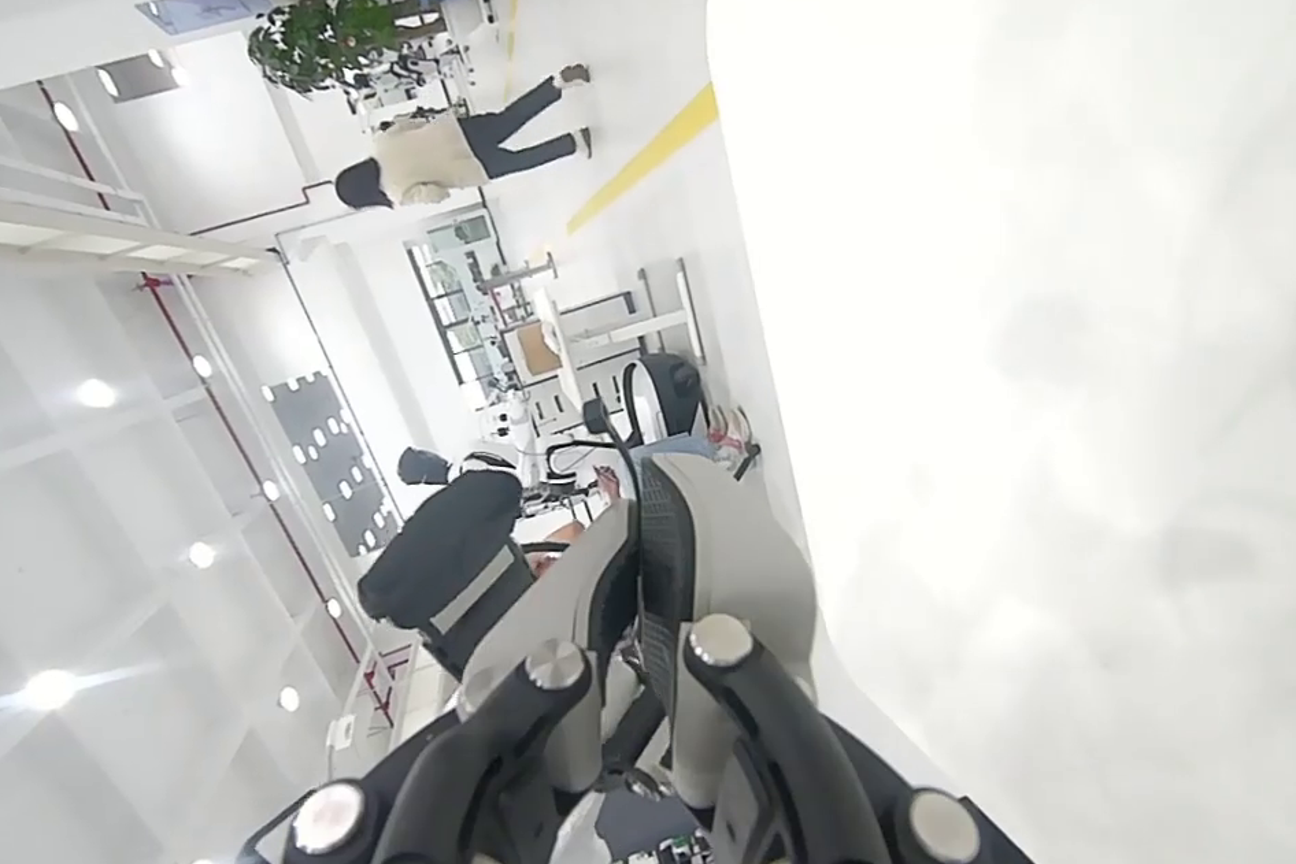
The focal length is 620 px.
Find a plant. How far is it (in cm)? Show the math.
Pixel: (325, 41)
Edges: (264, 76), (393, 9)
Size in the image = √((393 − 264)² + (76 − 9)²) = 145 px
Real size ≈ 106.9 cm
Distance from the camera = focal length × real size / size in the image = 620 × 106.9 / 145 = 457.1 cm
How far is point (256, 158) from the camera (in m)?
5.93
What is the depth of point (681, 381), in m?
2.88
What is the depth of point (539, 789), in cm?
8.2
